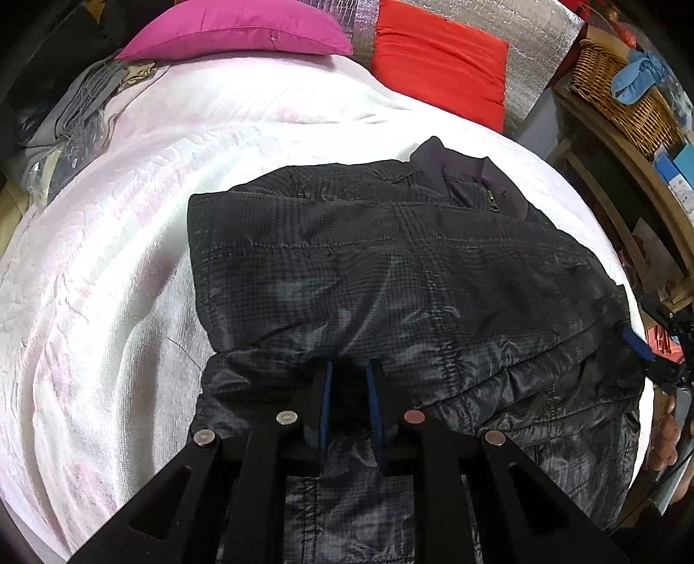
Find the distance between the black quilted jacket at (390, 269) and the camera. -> It's 14.1 centimeters away.
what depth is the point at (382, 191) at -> The camera is 22.2 centimeters from the point at (382, 191).
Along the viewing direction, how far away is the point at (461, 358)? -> That's 12.2 centimeters.
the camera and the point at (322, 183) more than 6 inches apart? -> yes
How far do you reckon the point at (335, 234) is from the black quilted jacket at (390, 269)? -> My estimate is 3.9 centimeters.
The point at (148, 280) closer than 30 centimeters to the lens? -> yes
